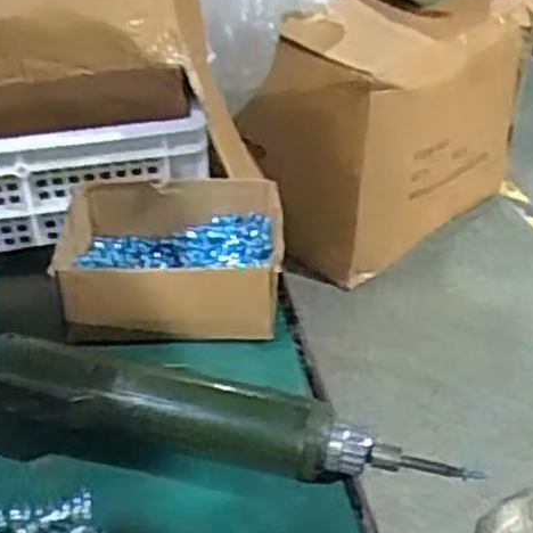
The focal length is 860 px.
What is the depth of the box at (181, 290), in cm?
53.9
